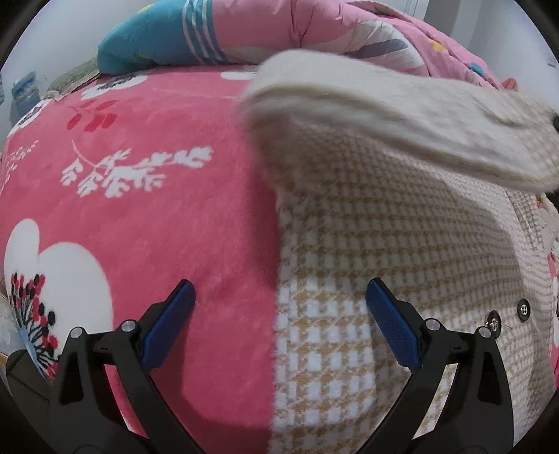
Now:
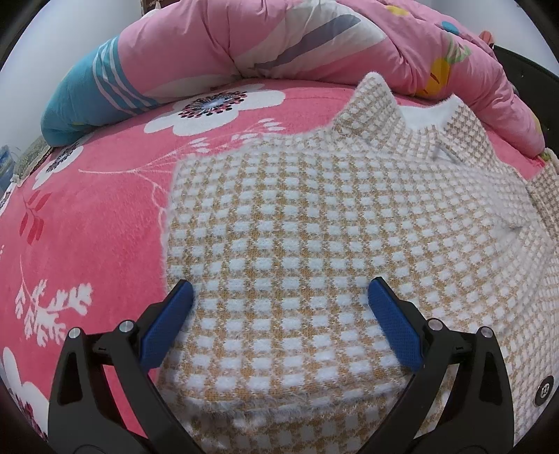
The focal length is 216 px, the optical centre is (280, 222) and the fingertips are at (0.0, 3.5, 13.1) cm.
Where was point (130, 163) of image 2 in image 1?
[219, 92]
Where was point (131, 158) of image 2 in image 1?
[218, 90]
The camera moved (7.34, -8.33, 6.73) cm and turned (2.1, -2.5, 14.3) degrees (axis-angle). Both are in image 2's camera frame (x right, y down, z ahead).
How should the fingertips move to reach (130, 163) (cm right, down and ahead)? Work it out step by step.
Match in image 1: (219, 92)
Lens distortion: too large to triangulate
Depth by eye ≈ 22.5 cm
Right of the camera ≈ -19.9 cm
Down from the camera ≈ -7.8 cm
From the fingertips = (right, down, depth) − fingertips = (-19.9, -7.8, 22.5) − (0.0, 3.5, 13.1) = (-19.9, -11.3, 9.4) cm
Between the fingers? no
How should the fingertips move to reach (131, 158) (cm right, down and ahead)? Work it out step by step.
Match in image 1: (218, 90)
Lens distortion: too large to triangulate
Depth by eye ≈ 23.7 cm
Right of the camera ≈ -20.8 cm
Down from the camera ≈ -9.0 cm
From the fingertips = (right, down, depth) − fingertips = (-20.8, -9.0, 23.7) − (0.0, 3.5, 13.1) = (-20.8, -12.5, 10.6) cm
Between the fingers? no
